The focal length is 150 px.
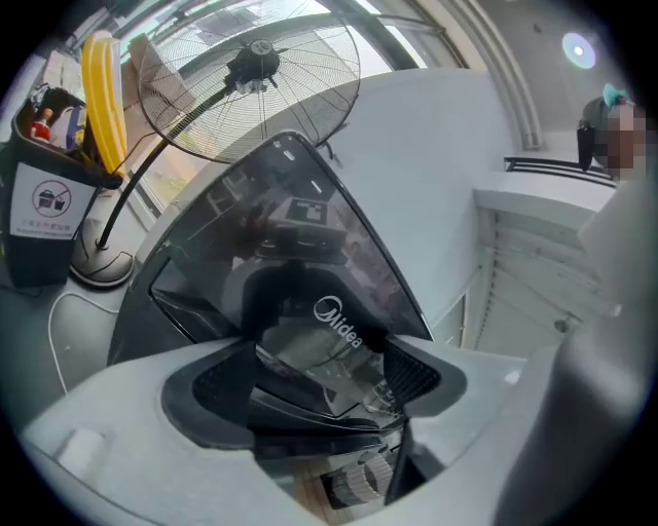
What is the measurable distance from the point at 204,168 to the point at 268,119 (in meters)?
0.393

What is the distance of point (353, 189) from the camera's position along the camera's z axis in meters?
0.822

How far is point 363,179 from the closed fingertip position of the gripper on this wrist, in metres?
0.897

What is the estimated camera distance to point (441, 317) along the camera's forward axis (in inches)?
61.18

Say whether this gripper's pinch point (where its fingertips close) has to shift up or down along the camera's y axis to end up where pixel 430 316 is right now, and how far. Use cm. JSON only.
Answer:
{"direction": "down", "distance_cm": 60.2}

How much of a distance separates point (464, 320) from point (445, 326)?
2.441 feet

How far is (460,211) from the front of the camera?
3.728 ft

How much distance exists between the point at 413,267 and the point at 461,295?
1.130 metres

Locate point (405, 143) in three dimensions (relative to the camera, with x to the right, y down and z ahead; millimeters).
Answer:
(510, -757, 804)

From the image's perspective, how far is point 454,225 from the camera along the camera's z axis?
116.8 cm

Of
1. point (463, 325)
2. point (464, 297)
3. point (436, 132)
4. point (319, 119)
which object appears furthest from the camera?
point (463, 325)

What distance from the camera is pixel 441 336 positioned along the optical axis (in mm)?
2265

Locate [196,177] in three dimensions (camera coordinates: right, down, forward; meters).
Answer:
(-0.627, -0.398, 0.564)

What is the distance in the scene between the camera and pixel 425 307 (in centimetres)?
141.0

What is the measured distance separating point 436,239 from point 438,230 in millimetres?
79

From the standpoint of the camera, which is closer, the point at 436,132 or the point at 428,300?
the point at 436,132

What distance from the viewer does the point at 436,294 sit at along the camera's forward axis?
1.403 meters

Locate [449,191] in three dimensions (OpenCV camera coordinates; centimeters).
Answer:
(101.7, -56.5, 102.8)

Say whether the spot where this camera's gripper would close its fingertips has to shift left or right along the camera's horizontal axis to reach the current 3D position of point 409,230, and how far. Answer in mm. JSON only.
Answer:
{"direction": "right", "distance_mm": 582}

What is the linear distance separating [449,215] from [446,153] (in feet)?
1.690

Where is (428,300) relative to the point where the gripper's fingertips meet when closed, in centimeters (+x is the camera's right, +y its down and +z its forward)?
(101.7, 36.3, 127.4)

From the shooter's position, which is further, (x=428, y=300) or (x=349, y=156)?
(x=428, y=300)

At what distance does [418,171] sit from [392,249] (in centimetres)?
58.5

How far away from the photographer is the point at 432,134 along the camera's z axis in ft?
2.710

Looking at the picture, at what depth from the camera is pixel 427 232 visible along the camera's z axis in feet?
3.551

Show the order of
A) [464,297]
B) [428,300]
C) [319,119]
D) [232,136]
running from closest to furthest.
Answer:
[232,136] → [319,119] → [428,300] → [464,297]

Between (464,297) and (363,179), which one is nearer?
(363,179)
